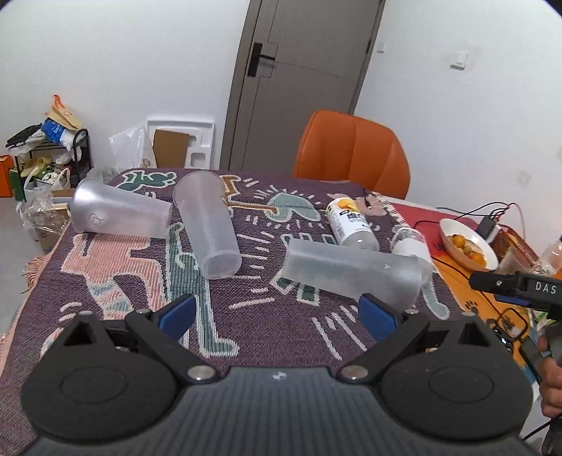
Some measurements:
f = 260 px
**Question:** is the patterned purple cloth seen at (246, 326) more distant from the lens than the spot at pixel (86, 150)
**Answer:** No.

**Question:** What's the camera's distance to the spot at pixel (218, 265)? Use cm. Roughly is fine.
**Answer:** Approximately 31cm.

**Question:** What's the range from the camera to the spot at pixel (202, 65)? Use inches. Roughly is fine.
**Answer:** Approximately 52in.

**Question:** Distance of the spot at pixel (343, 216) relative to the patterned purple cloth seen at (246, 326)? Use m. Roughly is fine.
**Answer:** Approximately 0.24m.

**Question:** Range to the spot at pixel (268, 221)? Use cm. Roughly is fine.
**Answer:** Approximately 46cm.

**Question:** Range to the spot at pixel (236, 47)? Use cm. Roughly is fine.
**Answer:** Approximately 130cm.

